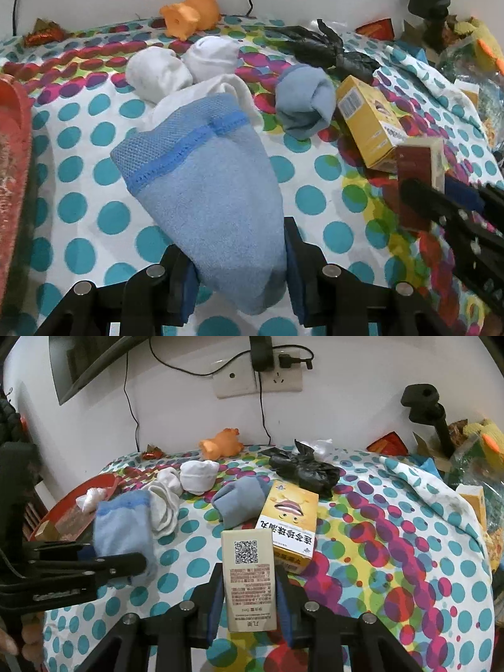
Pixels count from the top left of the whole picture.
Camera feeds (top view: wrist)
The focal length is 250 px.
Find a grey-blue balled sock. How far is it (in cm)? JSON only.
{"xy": [304, 105], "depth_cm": 18.1}
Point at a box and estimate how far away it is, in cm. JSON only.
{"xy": [421, 164], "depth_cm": 12.8}
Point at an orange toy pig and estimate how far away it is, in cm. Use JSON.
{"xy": [190, 12], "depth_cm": 24.3}
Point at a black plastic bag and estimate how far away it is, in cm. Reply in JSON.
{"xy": [330, 46], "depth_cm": 25.2}
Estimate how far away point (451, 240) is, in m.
0.103
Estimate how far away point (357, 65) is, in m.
0.244
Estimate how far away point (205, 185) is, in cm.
9.1
